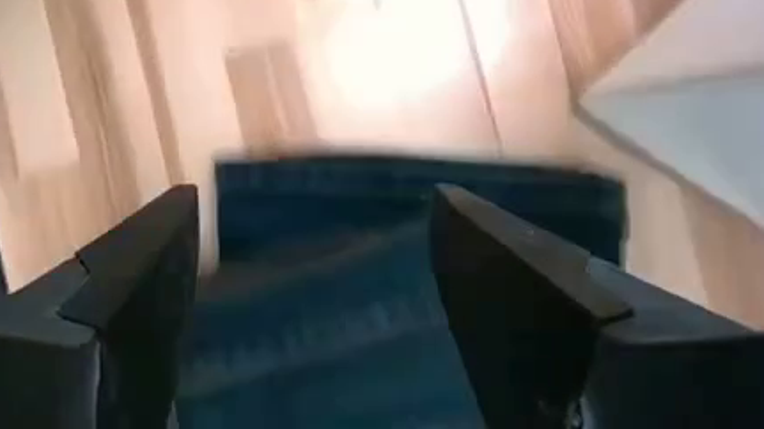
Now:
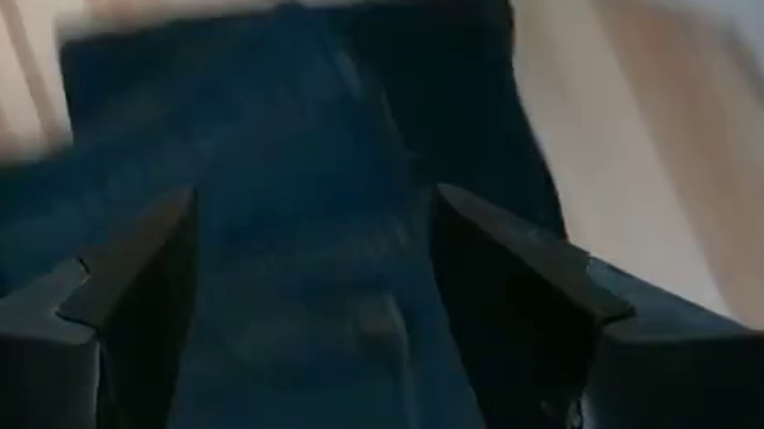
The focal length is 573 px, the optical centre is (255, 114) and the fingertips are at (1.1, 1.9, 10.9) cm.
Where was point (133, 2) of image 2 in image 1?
[288, 144]
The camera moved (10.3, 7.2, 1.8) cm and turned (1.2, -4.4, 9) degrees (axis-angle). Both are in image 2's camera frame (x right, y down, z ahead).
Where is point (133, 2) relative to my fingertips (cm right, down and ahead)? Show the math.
Same point in image 1: (288, 144)
Lens distortion: small
With the camera's turn undone = (288, 144) rotated by (-1.2, 4.4, -9) degrees = (338, 147)
Parallax in x = 338 - 133 = 205 px
Pixels from centre = 338 - 255 = 83 px
Depth = (focal length × move right - pixels from centre × move ahead) / parallax = (573 × 10.3 - 83 × 1.8) / 205 = (5901.9 - 149.4) / 205 = 5752.5 / 205 = 28.1 cm
Right of the camera = (x - centre x) × depth / focal length = (133 - 255) × 28.1 / 573 = -6.0 cm
Down from the camera = (y - centre y) × depth / focal length = (2 - 114) × 28.1 / 573 = -5.5 cm
From the fingertips = (right, down, depth) - fingertips = (-6.0, -5.5, 28.1) - (1.1, 1.9, 10.9) = (-7.1, -7.4, 17.2) cm
If I closed now, would that point be between the fingertips? no
